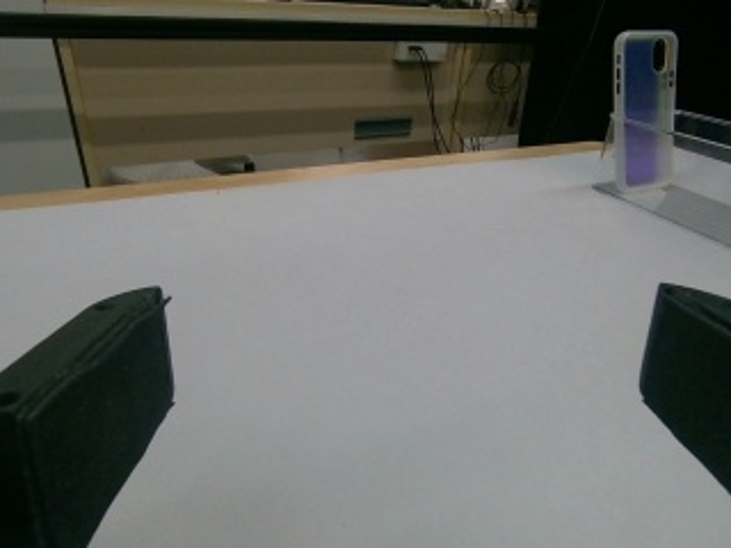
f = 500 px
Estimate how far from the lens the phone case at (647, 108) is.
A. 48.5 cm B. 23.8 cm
A. 48.5 cm
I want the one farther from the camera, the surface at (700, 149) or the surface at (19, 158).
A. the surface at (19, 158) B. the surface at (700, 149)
A. the surface at (19, 158)
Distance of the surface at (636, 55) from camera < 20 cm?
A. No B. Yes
A. No
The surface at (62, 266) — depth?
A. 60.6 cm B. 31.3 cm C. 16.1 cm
B. 31.3 cm
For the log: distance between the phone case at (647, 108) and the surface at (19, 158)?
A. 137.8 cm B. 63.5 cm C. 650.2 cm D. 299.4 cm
A. 137.8 cm
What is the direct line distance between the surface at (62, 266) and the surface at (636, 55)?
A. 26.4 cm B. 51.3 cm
B. 51.3 cm
